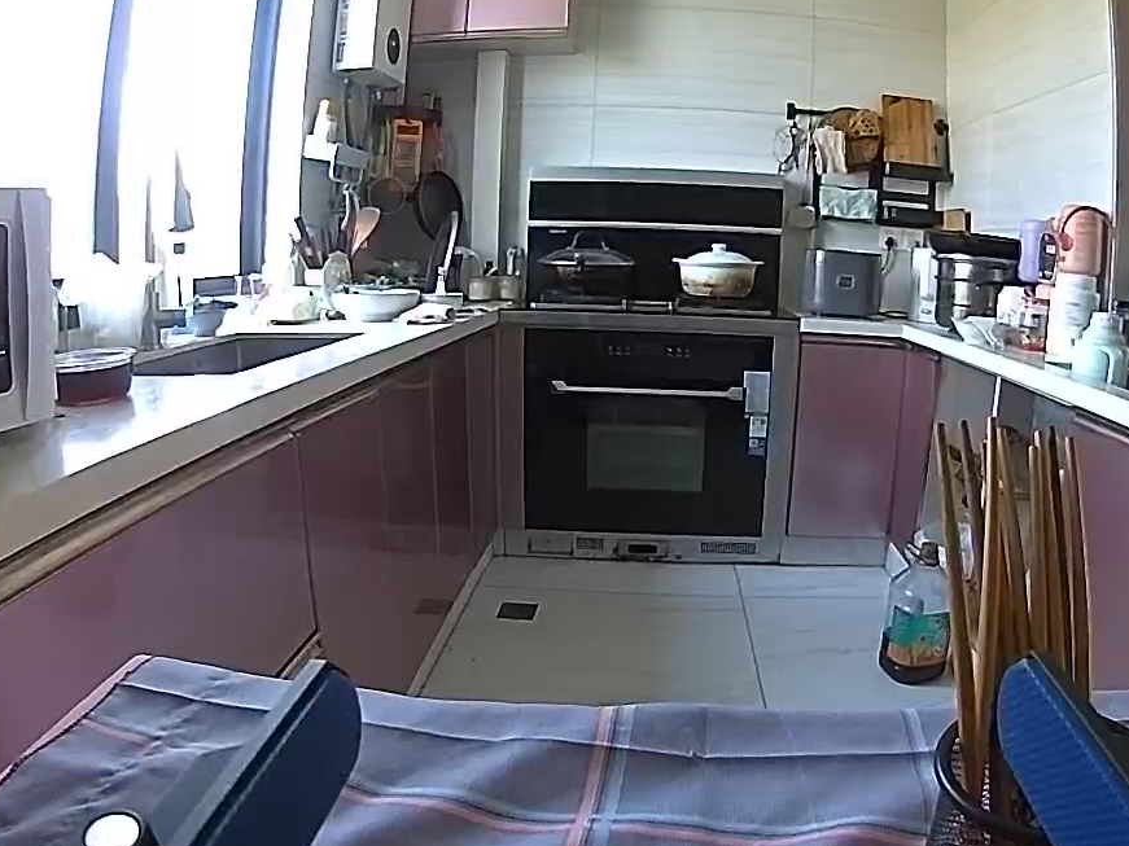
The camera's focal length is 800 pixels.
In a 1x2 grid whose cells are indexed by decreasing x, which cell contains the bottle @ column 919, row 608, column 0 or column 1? column 0
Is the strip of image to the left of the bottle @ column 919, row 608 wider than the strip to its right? yes
